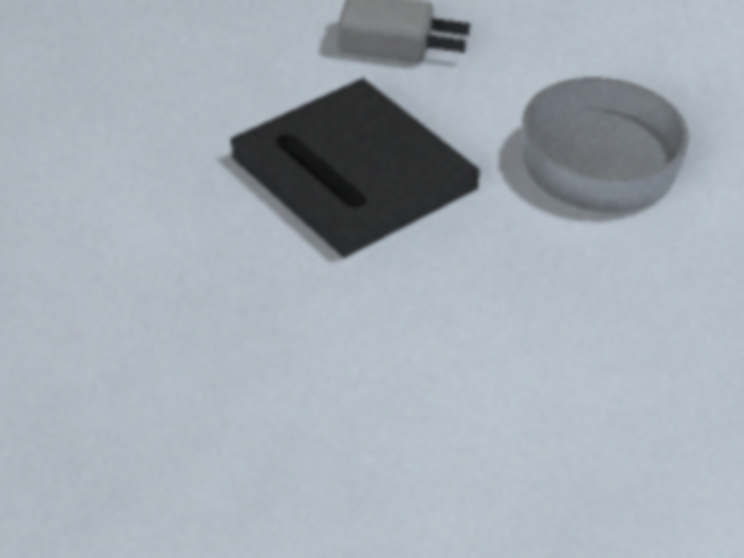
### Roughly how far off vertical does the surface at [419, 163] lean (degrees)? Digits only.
90

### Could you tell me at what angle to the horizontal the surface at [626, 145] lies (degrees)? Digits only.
0

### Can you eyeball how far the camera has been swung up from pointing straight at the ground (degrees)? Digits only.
46

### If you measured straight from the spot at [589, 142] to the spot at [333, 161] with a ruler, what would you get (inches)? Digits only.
4

